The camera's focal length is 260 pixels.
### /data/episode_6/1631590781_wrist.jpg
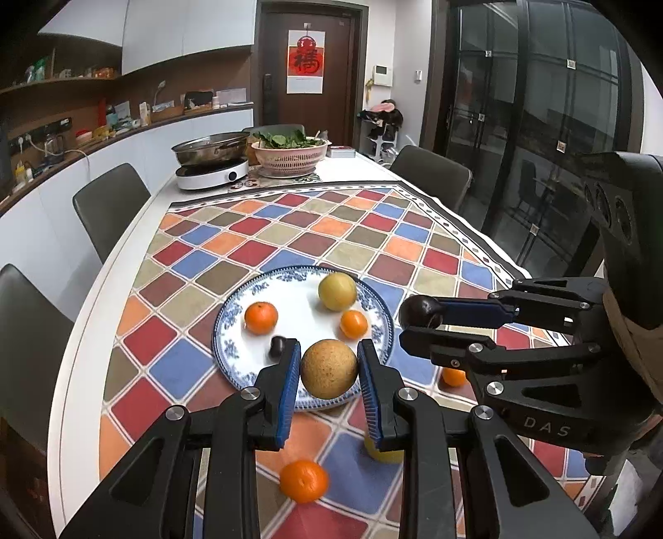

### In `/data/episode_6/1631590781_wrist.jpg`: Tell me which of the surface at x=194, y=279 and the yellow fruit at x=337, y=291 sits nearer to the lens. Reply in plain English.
Of the yellow fruit at x=337, y=291 and the surface at x=194, y=279, the one nearer the lens is the yellow fruit at x=337, y=291.

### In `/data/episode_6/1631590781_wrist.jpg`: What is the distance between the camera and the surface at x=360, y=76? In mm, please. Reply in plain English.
The surface at x=360, y=76 appears at a camera distance of 1696 mm.

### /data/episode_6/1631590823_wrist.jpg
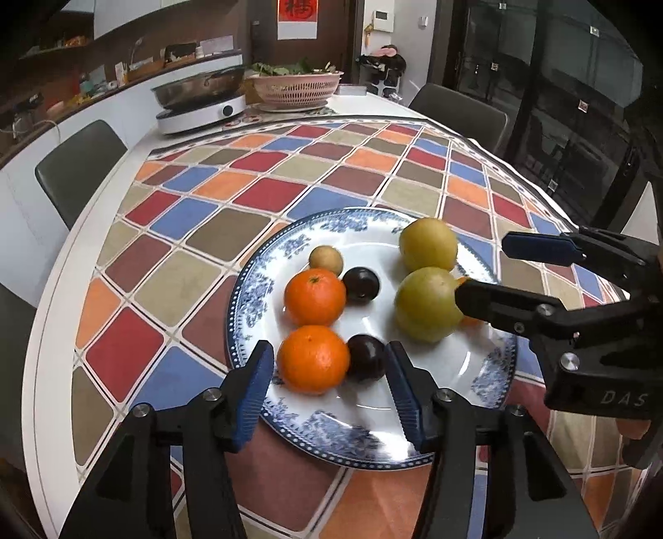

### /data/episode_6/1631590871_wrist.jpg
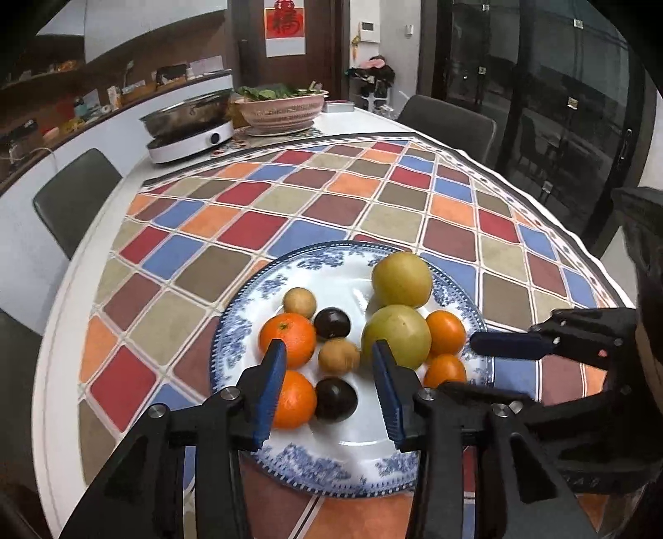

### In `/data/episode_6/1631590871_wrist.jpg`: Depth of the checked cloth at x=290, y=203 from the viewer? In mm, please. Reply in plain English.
The range from the camera to the checked cloth at x=290, y=203 is 330 mm.

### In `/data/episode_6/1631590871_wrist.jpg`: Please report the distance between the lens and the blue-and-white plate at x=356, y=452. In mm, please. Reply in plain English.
The distance between the lens and the blue-and-white plate at x=356, y=452 is 132 mm.

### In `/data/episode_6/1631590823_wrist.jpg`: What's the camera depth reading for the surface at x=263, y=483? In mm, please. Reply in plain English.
From where the picture was taken, the surface at x=263, y=483 is about 107 mm away.

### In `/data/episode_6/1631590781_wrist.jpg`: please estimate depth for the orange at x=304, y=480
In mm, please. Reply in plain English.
The orange at x=304, y=480 lies at roughly 150 mm from the camera.

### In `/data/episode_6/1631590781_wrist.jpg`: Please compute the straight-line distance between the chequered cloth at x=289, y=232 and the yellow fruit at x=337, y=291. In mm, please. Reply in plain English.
The 3D distance between the chequered cloth at x=289, y=232 and the yellow fruit at x=337, y=291 comes to 226 mm.

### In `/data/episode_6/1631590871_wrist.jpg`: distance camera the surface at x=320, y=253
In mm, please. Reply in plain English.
From where the picture was taken, the surface at x=320, y=253 is about 243 mm away.

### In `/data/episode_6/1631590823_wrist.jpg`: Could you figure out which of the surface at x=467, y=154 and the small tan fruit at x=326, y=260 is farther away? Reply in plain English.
As for the surface at x=467, y=154 and the small tan fruit at x=326, y=260, the farther away is the surface at x=467, y=154.

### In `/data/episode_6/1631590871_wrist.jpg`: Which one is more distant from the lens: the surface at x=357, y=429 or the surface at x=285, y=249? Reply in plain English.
In terms of distance to the camera, between the surface at x=357, y=429 and the surface at x=285, y=249 the larger belongs to the surface at x=285, y=249.

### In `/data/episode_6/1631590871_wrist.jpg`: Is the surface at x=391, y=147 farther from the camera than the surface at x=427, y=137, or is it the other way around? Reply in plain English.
As for the surface at x=391, y=147 and the surface at x=427, y=137, the farther away is the surface at x=427, y=137.

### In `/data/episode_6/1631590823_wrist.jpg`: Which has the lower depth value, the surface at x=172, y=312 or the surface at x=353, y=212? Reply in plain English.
Weighing the surface at x=172, y=312 against the surface at x=353, y=212 for camera distance, the nearer is the surface at x=172, y=312.

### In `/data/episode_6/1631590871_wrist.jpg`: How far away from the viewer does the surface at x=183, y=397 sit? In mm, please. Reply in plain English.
From the lens, the surface at x=183, y=397 is about 158 mm away.

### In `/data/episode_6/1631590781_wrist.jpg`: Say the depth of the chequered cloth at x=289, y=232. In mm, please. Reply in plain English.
The camera's distance to the chequered cloth at x=289, y=232 comes out to 485 mm.

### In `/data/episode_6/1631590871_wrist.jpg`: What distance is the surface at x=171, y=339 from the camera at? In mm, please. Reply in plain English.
Looking through the camera, the surface at x=171, y=339 is about 192 mm away.

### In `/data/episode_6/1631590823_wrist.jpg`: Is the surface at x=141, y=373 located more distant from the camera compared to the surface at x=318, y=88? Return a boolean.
False

